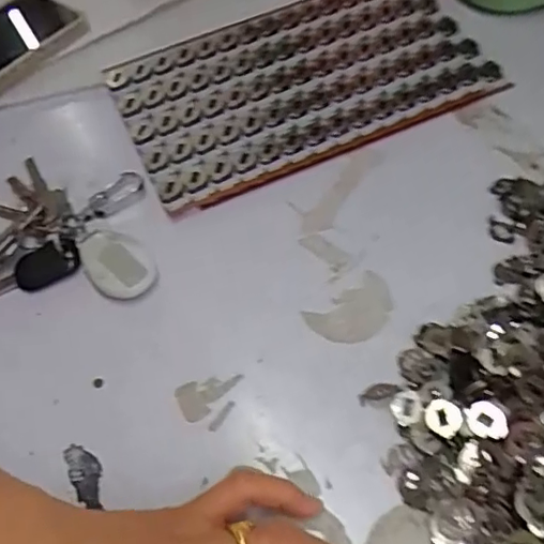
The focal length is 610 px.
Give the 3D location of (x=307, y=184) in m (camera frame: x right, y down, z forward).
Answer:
(0.025, -0.059, 0.416)

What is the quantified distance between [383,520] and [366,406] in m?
0.06

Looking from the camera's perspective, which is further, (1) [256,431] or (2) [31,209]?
(2) [31,209]

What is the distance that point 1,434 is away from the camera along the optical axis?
0.34 m

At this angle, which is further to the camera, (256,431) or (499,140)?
(499,140)

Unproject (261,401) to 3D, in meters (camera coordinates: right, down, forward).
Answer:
(-0.006, 0.072, 0.337)

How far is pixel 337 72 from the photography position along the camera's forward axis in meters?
0.46

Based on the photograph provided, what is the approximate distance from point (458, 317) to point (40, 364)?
24.9cm

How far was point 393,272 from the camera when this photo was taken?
37.4cm

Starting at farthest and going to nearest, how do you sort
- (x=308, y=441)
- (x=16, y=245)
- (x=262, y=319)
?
(x=16, y=245), (x=262, y=319), (x=308, y=441)

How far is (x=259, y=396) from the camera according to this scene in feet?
1.11

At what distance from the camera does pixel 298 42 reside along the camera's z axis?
0.47 meters

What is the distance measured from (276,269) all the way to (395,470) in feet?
0.47

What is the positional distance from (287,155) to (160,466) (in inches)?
8.66

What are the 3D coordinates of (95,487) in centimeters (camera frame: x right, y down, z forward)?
(-9.2, 11.3, 32.0)

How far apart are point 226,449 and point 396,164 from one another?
0.22 m

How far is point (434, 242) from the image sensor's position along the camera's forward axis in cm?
37.9

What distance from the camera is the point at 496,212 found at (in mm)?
388

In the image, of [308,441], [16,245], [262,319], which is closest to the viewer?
[308,441]

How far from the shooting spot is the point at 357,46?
0.47m

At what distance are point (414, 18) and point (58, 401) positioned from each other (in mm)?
381

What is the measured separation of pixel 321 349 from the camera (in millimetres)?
352

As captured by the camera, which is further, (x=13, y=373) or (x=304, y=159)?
(x=304, y=159)
